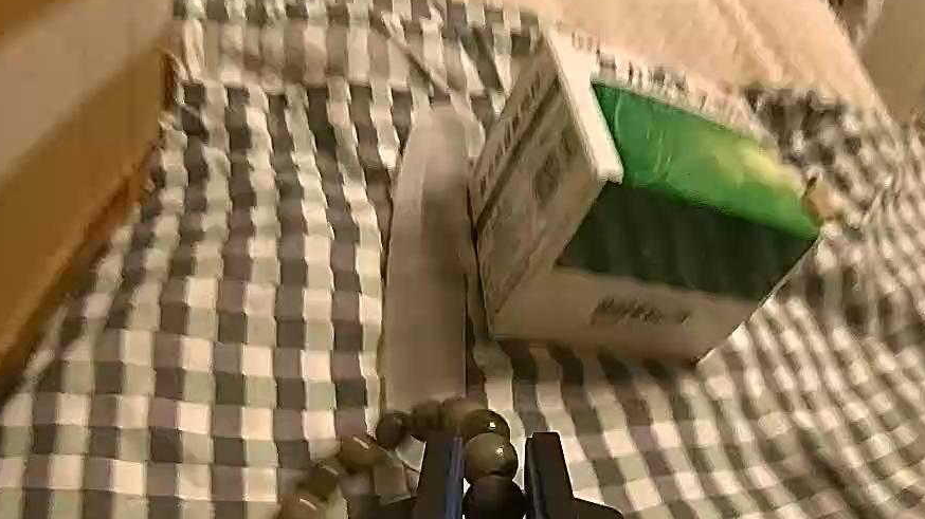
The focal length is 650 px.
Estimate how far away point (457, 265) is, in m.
0.22
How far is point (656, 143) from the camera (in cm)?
18.2
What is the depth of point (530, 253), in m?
0.19
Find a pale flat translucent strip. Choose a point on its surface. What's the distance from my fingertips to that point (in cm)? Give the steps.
Where the fingertips would meet: pixel (486, 454), depth ~ 13.1 cm
Pale flat translucent strip: pixel (423, 262), depth ~ 21.9 cm
Ahead = object depth - fingertip depth = 21.9 - 13.1 = 8.8 cm
Right of the fingertips ~ -2.1 cm
Down from the fingertips ~ -4.2 cm
Total distance = sqrt(ahead**2 + right**2 + down**2) = sqrt(8.8**2 + (-2.1)**2 + (-4.2)**2) = 10.0 cm
